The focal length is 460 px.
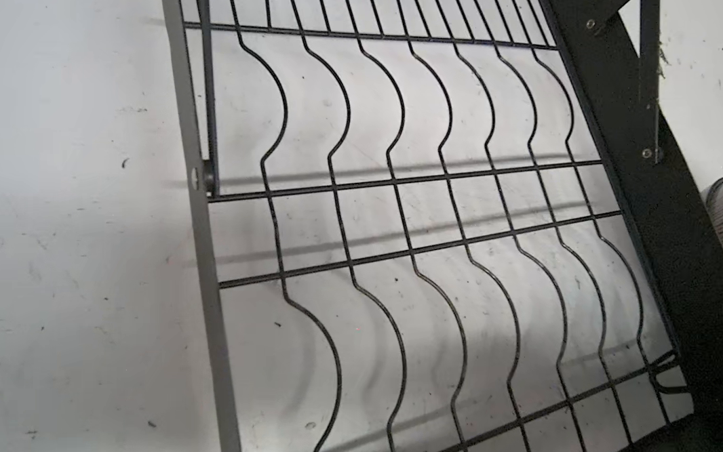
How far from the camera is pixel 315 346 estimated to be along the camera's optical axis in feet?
0.733

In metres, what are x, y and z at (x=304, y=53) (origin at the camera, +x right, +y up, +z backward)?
(-0.033, 0.095, -0.268)

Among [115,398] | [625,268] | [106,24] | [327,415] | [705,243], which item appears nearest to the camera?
[115,398]

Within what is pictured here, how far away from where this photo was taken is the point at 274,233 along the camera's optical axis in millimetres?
233

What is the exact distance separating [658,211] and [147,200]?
0.303 meters

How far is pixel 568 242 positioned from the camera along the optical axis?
1.016 feet

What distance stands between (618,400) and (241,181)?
0.844 feet

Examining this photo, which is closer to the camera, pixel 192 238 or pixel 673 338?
pixel 192 238

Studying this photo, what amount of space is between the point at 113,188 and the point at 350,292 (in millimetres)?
122

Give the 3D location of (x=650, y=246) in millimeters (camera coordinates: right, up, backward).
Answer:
(189, -12, -300)

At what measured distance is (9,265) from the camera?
191mm

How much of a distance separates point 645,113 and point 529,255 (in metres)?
0.114

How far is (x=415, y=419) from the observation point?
22.8 cm

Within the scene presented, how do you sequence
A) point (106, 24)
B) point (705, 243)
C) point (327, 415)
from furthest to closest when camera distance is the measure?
point (705, 243)
point (106, 24)
point (327, 415)

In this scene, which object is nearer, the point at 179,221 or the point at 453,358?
the point at 179,221

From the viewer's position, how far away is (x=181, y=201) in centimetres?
22.4

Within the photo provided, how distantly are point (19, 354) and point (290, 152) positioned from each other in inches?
5.68

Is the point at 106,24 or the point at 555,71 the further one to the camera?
the point at 555,71

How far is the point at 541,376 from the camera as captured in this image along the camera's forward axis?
0.876 feet

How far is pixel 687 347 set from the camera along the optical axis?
0.941ft

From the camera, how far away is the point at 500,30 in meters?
0.345

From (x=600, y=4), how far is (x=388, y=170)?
7.70 inches

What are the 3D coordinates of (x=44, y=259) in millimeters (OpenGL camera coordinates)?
(-136, -13, -196)
